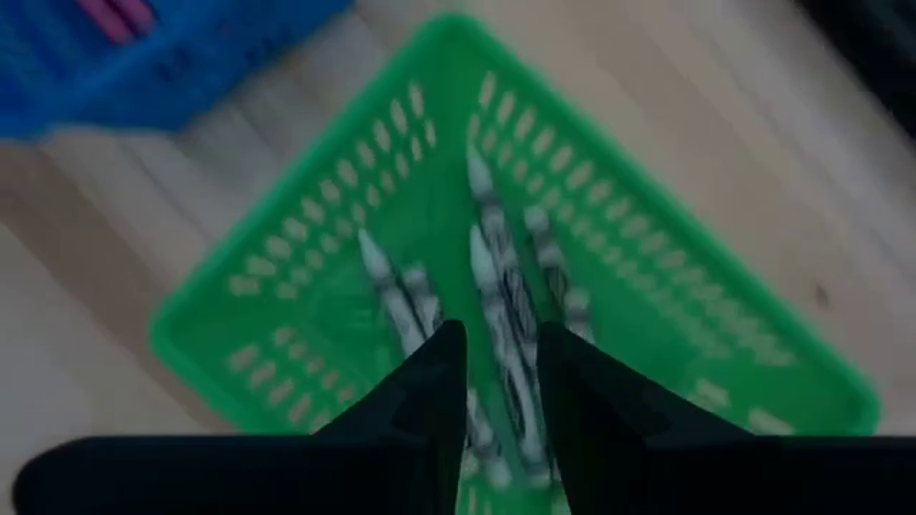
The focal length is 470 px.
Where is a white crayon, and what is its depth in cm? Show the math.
Location: (520, 398)
Endpoints: (476, 226), (542, 485)
Apparent size = √((542 − 476)² + (485 − 226)²) = 267 px
Actual size ≈ 9.3 cm
Depth = focal length × actual size / apparent size = 470 × 9.3 / 267 = 16.4 cm
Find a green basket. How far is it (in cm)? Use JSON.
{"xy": [268, 322], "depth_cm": 14.7}
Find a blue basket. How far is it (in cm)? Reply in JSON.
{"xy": [67, 55], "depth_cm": 14.5}
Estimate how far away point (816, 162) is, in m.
0.178
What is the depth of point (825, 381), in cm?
12.2
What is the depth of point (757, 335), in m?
0.131
